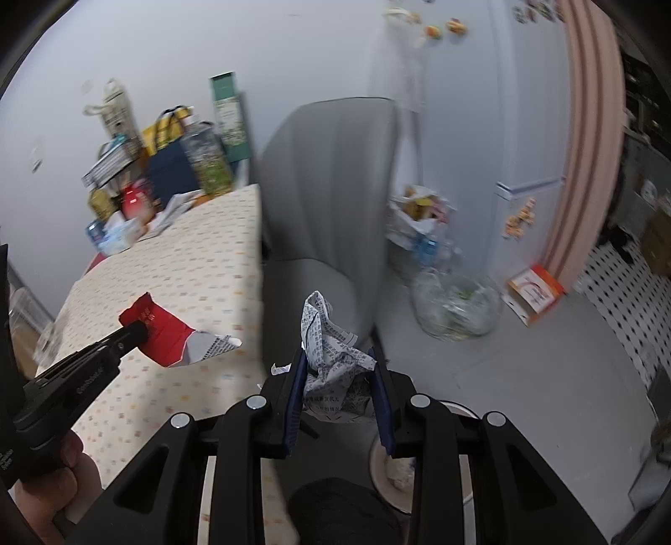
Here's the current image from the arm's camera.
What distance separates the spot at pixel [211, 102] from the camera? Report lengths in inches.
27 in
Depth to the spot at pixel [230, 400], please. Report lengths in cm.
21 cm
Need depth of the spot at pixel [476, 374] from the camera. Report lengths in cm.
84 cm
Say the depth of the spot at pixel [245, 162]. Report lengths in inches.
31 in
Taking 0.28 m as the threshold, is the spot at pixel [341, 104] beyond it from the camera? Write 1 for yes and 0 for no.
1
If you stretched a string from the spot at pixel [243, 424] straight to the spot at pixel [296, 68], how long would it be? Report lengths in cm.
107 cm
